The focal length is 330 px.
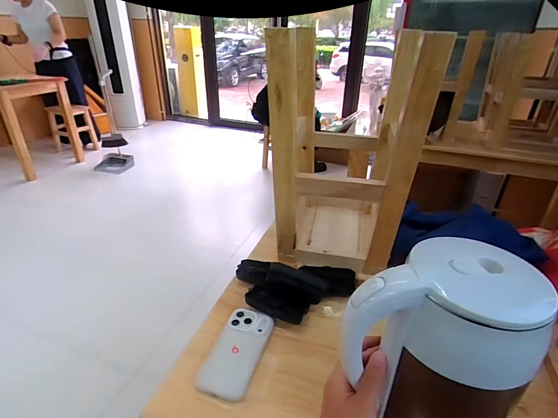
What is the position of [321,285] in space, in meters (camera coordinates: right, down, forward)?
(0.076, 0.135, 0.592)

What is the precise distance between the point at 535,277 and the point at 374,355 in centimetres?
18.2

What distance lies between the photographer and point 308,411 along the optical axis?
434 mm

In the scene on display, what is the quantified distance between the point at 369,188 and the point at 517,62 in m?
1.17

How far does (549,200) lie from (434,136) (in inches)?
37.97

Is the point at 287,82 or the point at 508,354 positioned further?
the point at 287,82

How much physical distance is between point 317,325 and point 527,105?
1887 mm

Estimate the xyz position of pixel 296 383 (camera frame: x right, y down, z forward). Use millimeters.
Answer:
(25, 247, 473)

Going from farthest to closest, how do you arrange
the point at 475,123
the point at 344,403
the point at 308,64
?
1. the point at 475,123
2. the point at 308,64
3. the point at 344,403

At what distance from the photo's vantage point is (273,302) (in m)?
0.59

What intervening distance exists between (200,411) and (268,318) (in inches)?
6.75

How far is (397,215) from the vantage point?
580 millimetres

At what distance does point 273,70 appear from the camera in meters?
0.50

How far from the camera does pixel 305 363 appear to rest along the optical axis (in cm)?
49.6

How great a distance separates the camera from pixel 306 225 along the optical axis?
0.81m

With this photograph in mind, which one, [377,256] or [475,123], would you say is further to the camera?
[475,123]

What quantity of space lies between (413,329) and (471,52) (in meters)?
1.38

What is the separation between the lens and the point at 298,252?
0.68m

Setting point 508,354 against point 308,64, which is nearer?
point 508,354

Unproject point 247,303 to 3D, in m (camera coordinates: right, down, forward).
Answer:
(-0.055, 0.166, 0.586)

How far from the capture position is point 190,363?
49.2 cm

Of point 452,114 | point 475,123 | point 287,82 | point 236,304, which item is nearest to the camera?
point 287,82

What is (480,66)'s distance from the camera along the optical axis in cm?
176.6
